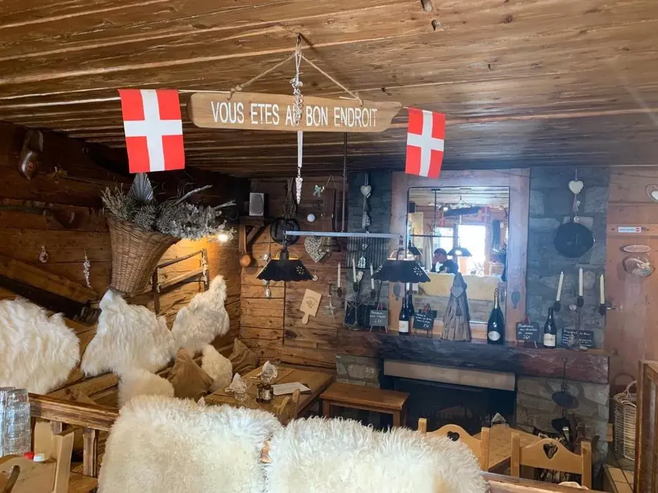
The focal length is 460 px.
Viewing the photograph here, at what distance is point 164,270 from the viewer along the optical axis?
3945 mm

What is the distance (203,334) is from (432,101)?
3.14 metres

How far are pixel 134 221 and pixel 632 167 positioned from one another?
3994 mm

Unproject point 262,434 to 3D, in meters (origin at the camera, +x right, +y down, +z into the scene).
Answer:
(-0.24, 0.69, 1.70)

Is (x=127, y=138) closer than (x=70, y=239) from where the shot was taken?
Yes

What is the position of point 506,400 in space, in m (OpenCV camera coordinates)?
(1.53, 1.33, 4.00)

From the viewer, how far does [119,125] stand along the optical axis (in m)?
2.70

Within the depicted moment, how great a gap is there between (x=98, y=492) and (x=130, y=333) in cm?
171

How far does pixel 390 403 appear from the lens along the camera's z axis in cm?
366

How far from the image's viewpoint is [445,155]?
344 cm

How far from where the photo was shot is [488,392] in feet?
13.3

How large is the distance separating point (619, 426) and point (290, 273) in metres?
2.98

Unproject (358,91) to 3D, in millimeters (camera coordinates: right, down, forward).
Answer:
(126, -671, 2006)

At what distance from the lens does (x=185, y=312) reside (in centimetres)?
416

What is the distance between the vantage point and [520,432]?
332cm

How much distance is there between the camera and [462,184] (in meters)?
4.03

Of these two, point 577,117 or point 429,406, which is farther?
point 429,406

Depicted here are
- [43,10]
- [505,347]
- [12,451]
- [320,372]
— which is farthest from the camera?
[320,372]

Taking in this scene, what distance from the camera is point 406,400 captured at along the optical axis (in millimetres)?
3797

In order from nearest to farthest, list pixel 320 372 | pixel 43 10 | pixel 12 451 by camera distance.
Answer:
pixel 43 10 < pixel 12 451 < pixel 320 372

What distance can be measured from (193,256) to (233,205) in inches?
28.7

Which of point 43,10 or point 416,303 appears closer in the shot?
point 43,10

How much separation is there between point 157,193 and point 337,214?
1698 mm
